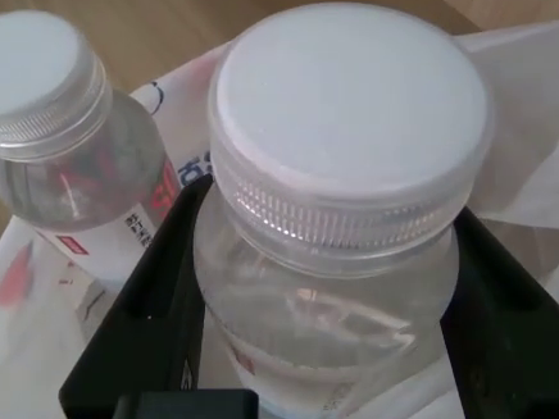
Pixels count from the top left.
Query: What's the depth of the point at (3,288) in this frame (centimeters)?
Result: Approximately 17.4 cm.
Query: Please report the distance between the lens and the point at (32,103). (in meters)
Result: Somewhere near 0.094 m.
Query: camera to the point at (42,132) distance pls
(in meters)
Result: 0.099 m or so.
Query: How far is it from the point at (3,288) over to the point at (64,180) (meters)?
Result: My estimate is 0.091 m.
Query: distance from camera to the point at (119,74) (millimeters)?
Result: 349 mm.
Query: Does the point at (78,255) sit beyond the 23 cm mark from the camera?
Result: no
